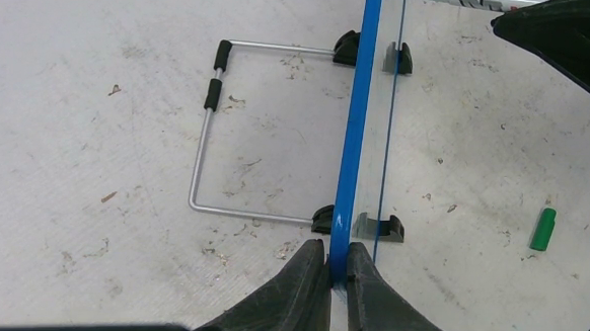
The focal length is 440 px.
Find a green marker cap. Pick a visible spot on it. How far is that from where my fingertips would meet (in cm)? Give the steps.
Where the fingertips would meet: at (336, 250), depth ≈ 14.9 cm
Green marker cap: at (542, 227), depth ≈ 38.9 cm
Forward = object depth - fingertip depth = 38.9 - 14.9 = 24.0 cm
Right of the fingertips ≈ 17.6 cm
Down from the fingertips ≈ 0.7 cm
Straight-line distance = sqrt(forward^2 + right^2 + down^2) = sqrt(24.0^2 + 17.6^2 + 0.7^2) = 29.8 cm
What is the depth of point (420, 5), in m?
0.445
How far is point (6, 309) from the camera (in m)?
0.297
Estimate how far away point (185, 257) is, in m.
0.329
